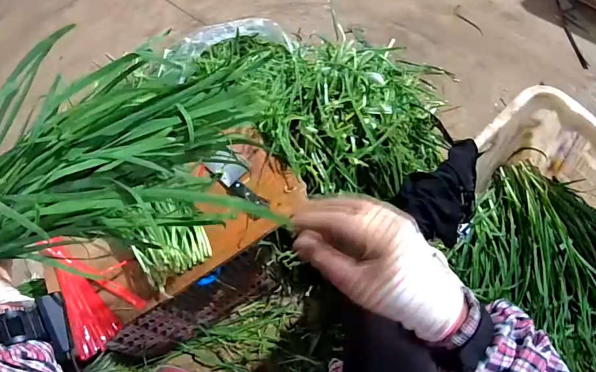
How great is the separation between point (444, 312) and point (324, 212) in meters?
0.130

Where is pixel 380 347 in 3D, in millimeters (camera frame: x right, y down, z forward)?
(116, 215, 501)

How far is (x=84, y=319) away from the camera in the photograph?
69.2 cm

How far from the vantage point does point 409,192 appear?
0.667m

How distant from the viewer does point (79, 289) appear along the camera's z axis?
726 millimetres

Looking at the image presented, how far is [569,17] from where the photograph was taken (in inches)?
48.45

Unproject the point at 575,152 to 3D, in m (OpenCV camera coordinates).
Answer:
(0.615, -0.058, 0.727)

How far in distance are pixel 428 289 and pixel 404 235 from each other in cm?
4.8

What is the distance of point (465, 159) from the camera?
658mm

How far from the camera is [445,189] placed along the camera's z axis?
2.101 ft

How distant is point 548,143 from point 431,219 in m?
0.408

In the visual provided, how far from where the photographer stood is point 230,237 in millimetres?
744

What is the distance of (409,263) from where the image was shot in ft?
0.983

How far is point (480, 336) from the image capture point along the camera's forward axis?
0.972 ft

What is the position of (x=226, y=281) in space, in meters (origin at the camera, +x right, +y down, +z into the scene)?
(-0.155, 0.215, 0.879)
